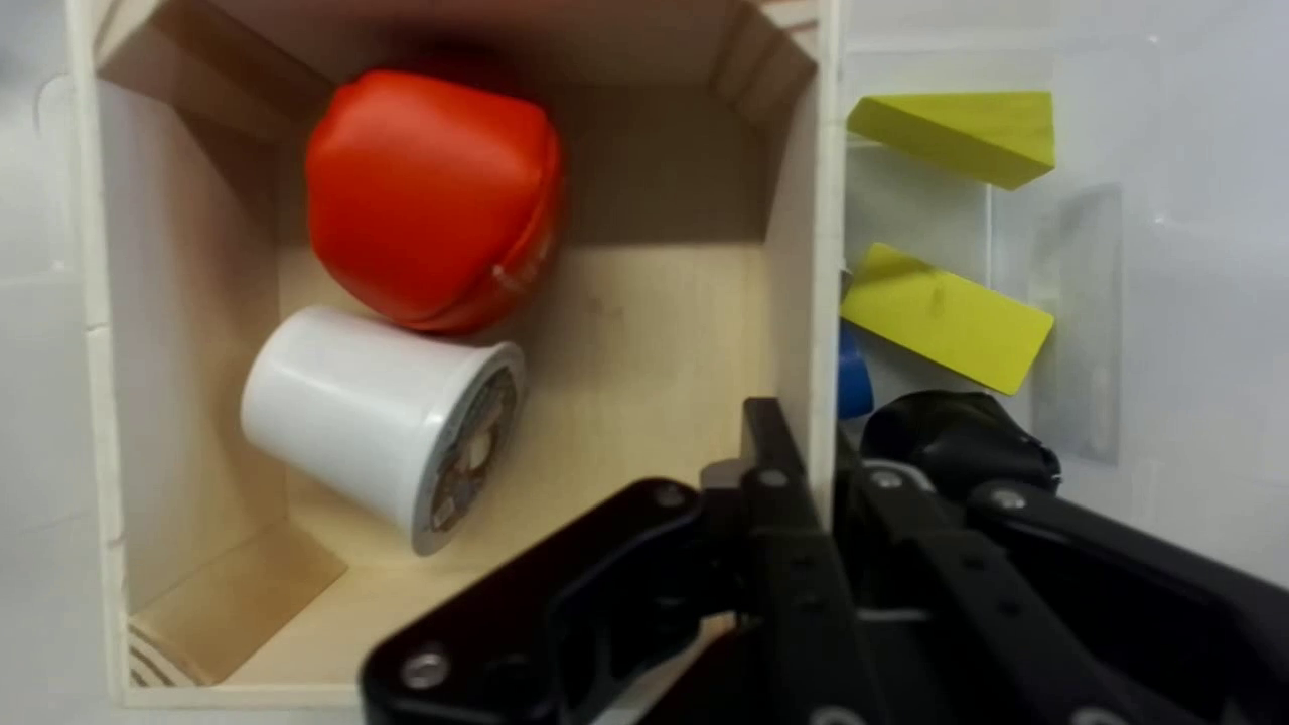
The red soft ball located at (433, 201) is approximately 0.05 metres in width.
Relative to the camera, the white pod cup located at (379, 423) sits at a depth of 0.14 metres.
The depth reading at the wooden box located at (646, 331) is 0.18 metres.
